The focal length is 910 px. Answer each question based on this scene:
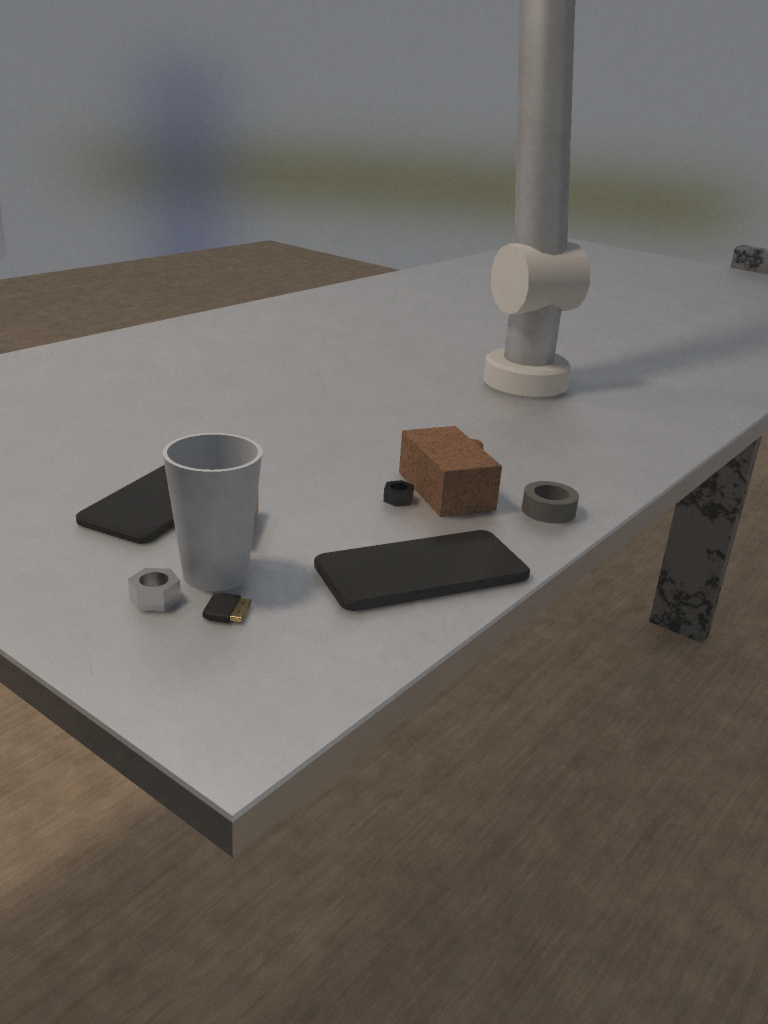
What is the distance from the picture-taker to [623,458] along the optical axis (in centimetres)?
96.3

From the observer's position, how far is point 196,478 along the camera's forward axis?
0.63 meters

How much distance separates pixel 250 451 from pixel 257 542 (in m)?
0.10

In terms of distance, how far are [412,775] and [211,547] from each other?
130.2 cm

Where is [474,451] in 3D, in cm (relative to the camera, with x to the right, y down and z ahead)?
(8.3, -5.5, 83.7)

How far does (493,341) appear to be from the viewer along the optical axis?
133.4cm

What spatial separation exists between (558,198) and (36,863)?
4.514 feet

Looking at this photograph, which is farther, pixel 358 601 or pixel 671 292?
pixel 671 292

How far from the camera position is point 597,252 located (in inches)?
79.96

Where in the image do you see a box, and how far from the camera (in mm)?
[450,470], 795 mm

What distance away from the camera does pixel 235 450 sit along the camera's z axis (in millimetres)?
687

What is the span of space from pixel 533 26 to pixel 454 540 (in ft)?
2.02

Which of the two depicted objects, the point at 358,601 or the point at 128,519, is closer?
the point at 358,601

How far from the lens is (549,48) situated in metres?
1.00

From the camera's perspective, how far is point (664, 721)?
6.720 feet

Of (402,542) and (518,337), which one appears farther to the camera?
(518,337)

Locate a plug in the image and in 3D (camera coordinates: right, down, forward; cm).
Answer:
[226, 608], at (-11.2, 6.9, 64.8)

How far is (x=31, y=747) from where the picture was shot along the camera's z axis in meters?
1.85

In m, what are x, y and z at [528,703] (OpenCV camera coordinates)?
(0.329, 0.435, 2.075)
